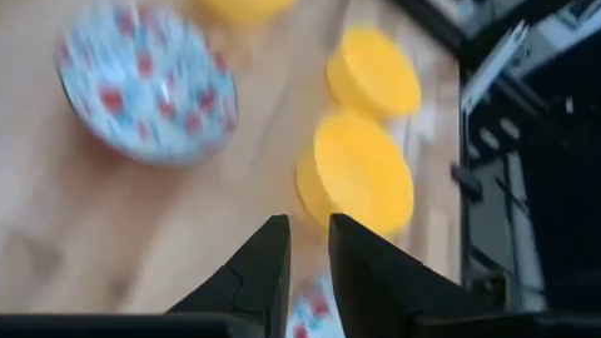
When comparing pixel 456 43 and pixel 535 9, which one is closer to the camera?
pixel 535 9

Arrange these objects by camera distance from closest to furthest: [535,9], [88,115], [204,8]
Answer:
[88,115] → [204,8] → [535,9]

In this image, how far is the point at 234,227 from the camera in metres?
0.322

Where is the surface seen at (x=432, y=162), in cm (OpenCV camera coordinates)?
(16.9, -0.9, 53.4)

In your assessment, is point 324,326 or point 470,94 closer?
point 324,326

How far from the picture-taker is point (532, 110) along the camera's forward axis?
75.5 centimetres

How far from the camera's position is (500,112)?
0.759 metres

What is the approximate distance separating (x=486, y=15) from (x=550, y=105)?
244mm

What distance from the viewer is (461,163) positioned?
0.572 metres

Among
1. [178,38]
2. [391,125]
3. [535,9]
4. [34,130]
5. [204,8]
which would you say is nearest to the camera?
[34,130]

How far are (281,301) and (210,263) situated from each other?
23.7 centimetres

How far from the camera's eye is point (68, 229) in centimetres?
24.7

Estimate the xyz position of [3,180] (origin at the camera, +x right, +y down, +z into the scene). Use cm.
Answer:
(-18.2, 0.7, 23.5)

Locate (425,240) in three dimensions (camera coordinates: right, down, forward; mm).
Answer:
(137, 80, 458)

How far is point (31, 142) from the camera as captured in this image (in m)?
0.253

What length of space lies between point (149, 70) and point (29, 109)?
0.088m

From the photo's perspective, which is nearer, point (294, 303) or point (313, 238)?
point (294, 303)

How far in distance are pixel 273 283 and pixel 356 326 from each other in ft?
0.089

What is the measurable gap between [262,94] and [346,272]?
0.327 m

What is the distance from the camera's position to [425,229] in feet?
1.527

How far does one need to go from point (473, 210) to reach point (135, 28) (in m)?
0.456

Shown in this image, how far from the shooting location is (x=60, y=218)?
0.809 ft

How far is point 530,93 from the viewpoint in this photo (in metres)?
0.784
